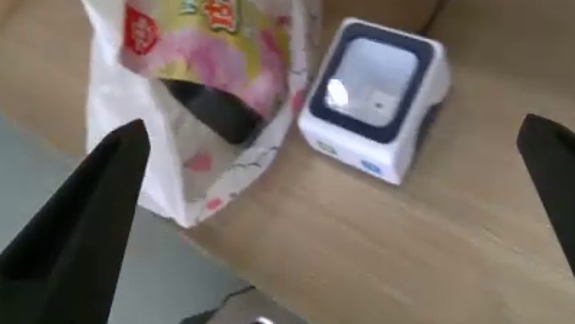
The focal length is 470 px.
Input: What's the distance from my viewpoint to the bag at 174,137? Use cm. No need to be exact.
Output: 43 cm.
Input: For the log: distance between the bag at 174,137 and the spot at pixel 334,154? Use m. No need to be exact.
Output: roughly 0.15 m
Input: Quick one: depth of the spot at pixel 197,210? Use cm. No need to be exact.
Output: Its depth is about 42 cm.
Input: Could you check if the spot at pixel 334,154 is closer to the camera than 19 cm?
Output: No
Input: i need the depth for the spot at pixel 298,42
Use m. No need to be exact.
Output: It's 0.45 m away.
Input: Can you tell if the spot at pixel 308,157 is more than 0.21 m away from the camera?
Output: Yes
